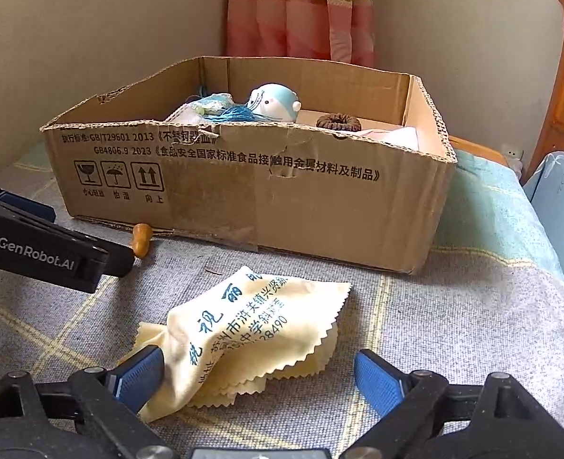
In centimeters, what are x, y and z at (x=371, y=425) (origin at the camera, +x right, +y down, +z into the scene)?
(3.9, 8.1, 12.9)

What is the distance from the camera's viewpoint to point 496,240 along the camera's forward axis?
0.751ft

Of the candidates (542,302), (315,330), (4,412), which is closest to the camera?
(4,412)

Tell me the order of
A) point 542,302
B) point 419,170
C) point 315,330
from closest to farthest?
point 315,330, point 419,170, point 542,302

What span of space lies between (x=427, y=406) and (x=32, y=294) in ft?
0.710

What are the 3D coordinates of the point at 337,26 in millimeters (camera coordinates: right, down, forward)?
(130, -464, 704)

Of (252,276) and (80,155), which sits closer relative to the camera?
(252,276)

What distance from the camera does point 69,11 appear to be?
347 millimetres

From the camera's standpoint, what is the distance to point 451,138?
393 millimetres

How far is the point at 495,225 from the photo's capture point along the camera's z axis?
0.247 meters

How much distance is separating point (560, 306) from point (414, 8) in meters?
1.064

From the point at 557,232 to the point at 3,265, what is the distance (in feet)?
3.155

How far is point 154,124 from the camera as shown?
172 mm

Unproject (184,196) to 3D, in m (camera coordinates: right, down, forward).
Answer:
(-0.055, -0.019, 0.196)

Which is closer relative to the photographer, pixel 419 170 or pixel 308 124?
pixel 419 170

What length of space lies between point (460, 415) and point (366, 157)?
0.114 meters

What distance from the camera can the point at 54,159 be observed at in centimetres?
20.1

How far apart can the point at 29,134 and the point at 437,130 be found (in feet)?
1.448

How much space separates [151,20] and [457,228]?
0.577 metres

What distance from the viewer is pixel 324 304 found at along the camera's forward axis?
0.469ft

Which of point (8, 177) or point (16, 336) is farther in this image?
point (8, 177)

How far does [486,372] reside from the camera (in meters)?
0.145

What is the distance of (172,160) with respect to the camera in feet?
0.600
